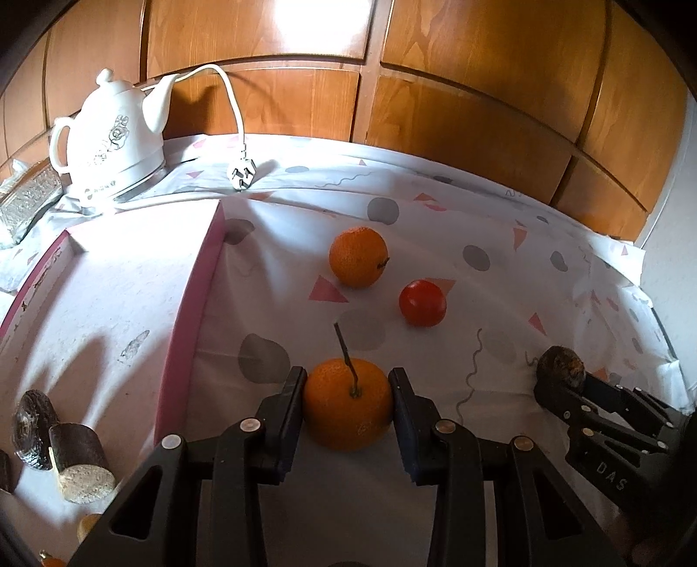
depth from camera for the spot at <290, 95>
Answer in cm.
29.3
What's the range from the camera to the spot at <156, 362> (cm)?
11.5
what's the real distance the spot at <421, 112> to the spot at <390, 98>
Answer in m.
0.050
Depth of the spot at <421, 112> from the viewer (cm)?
30.5
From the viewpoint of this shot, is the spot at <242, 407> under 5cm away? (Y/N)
N
